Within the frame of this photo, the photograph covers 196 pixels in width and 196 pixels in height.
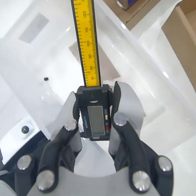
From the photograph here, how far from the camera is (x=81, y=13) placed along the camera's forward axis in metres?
0.09

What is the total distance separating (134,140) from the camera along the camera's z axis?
75mm

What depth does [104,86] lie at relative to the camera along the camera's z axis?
4.82 inches

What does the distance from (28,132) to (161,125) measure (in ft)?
2.41

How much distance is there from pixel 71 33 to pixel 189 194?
1.434 feet

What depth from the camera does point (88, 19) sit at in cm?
9.5

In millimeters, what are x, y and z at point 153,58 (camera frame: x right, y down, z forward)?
(112, -78, 251)

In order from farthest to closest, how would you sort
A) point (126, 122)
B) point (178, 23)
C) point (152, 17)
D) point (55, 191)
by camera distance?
point (152, 17)
point (178, 23)
point (126, 122)
point (55, 191)

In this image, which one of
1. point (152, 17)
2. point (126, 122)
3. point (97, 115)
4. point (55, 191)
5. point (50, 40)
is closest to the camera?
point (55, 191)

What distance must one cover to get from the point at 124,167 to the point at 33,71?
0.30 m

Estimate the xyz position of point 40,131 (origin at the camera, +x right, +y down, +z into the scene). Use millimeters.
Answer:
(-345, 200, 744)

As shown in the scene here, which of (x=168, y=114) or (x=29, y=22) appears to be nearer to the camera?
(x=29, y=22)

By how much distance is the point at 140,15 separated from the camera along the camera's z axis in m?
0.21

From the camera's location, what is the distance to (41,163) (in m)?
0.07

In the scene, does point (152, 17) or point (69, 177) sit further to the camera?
point (152, 17)

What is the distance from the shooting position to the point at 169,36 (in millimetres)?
229

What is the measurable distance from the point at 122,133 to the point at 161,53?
22.9cm

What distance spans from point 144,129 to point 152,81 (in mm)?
101

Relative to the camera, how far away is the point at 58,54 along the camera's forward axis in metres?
0.28

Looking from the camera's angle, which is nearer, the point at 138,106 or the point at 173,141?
the point at 138,106

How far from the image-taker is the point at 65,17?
0.856 ft

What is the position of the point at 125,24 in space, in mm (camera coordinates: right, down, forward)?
(43, -115, 195)

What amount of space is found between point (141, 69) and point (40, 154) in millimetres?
238
